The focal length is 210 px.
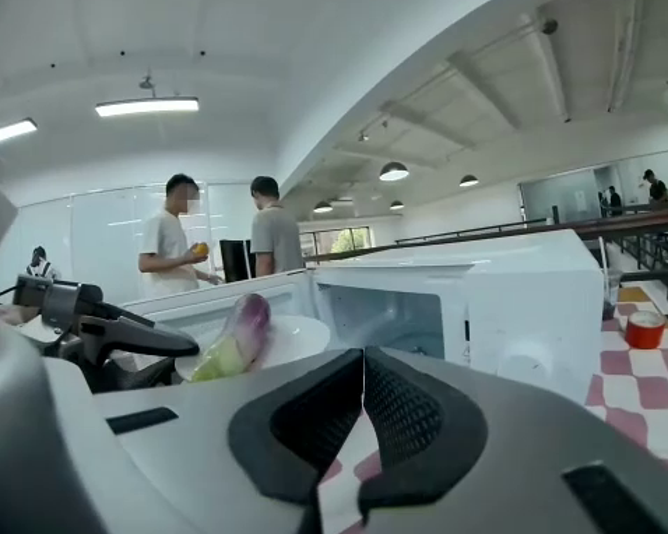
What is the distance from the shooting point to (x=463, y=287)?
176 mm

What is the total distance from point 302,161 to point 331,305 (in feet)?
7.805

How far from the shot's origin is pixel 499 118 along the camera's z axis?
3.032 metres

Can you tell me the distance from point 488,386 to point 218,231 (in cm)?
369.8

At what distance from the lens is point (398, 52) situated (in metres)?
0.919

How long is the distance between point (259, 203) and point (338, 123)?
3.519ft

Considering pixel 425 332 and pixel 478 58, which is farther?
pixel 478 58

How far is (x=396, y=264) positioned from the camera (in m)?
0.246

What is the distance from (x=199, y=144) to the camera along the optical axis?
285.9 cm

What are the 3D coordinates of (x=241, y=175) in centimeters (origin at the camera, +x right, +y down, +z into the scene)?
(-155.8, -145.5, 319.9)

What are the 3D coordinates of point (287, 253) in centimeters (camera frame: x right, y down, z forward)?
(-26.1, -7.1, 117.7)

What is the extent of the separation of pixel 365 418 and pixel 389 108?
412.3 cm

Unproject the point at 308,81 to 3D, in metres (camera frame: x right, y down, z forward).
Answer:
(-0.379, -2.147, 1.964)

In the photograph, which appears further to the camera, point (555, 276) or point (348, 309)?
point (348, 309)

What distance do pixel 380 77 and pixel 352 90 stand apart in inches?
13.44

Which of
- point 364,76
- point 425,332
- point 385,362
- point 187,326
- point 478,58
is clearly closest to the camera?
point 385,362

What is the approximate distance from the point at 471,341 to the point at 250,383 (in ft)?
0.533

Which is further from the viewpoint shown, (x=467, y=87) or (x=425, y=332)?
(x=467, y=87)

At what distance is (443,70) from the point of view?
2.091m

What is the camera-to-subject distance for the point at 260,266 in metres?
1.105

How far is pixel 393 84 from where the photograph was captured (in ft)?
3.725

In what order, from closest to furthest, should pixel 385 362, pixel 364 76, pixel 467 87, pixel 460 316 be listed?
pixel 385 362 → pixel 460 316 → pixel 364 76 → pixel 467 87

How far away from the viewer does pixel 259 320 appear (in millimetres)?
237
